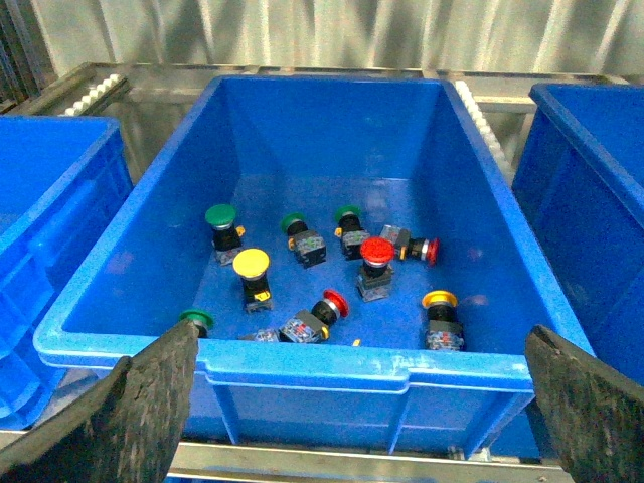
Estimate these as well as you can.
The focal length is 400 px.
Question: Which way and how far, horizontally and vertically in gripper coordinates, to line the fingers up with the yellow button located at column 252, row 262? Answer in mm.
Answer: Shift 88 mm left and 173 mm down.

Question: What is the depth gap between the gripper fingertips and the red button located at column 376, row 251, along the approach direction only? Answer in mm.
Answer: About 330 mm, forward only.

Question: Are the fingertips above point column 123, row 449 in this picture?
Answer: Yes.

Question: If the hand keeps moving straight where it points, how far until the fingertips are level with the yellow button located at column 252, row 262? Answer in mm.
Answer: About 310 mm, forward only.

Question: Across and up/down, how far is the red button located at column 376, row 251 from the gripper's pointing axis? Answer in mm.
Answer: It's 55 mm right and 170 mm down.

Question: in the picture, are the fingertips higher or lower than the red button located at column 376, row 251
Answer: The fingertips are lower in the picture.

